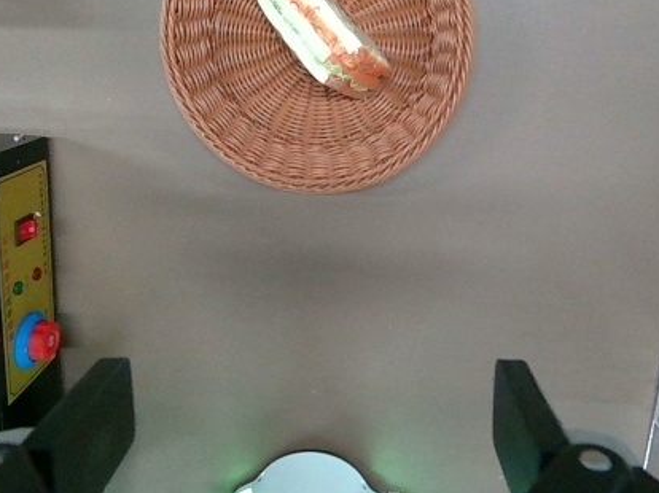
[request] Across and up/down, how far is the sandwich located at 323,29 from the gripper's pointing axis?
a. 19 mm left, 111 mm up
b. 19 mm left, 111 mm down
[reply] a.
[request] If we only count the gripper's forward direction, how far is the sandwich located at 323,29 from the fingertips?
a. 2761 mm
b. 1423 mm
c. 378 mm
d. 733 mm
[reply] c.
